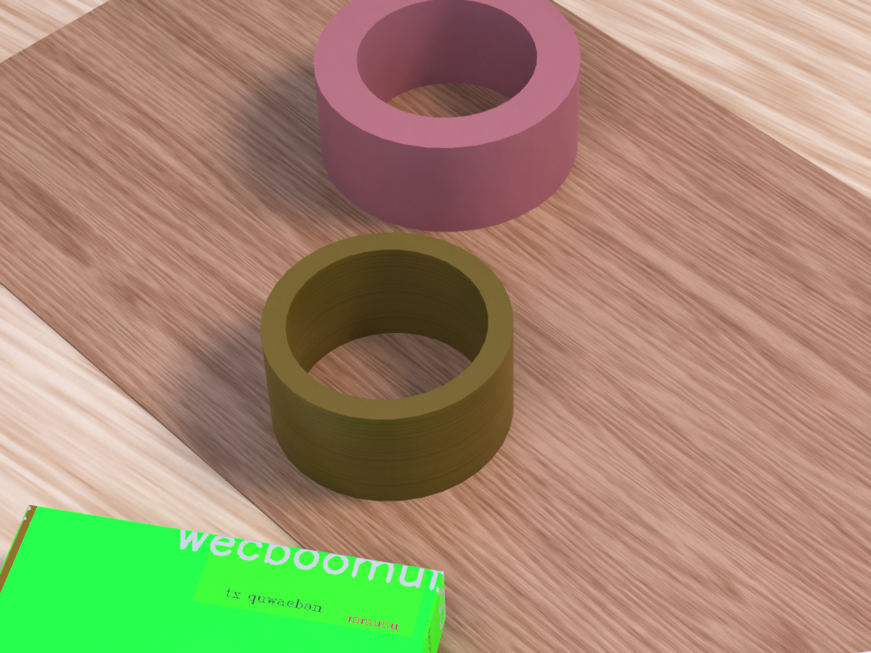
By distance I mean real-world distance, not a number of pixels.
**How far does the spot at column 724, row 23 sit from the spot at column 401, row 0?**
15.9 centimetres

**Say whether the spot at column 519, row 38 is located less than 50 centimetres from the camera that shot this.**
no

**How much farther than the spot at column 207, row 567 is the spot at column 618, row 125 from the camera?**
19.1 centimetres

